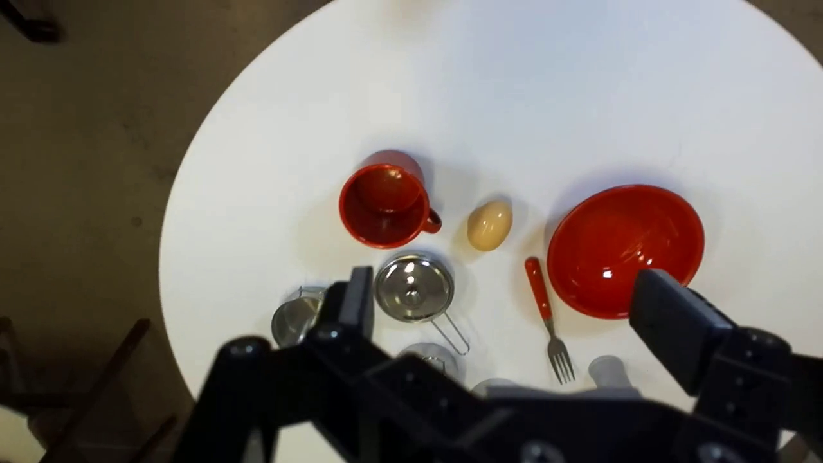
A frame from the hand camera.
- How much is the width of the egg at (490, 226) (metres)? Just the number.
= 0.052
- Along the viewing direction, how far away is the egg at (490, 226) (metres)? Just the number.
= 0.527
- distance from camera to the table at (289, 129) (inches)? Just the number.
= 21.1
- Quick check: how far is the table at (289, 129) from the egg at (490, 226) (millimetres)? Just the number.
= 253
